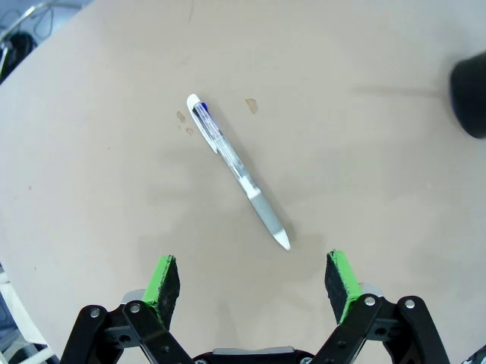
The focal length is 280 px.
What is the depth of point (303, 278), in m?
0.213
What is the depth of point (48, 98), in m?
0.216
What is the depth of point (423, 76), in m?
0.191
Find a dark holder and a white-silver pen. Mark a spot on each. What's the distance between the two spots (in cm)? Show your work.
Dark holder: pixel (471, 95), depth ≈ 16.5 cm
White-silver pen: pixel (237, 171), depth ≈ 20.3 cm
Gap across the image ≈ 20.9 cm
Depth gap = 20.3 − 16.5 = 3.8 cm
Total distance = √(gap across the image² + depth gap²) = √(20.9² + 3.8²) = 21.2 cm
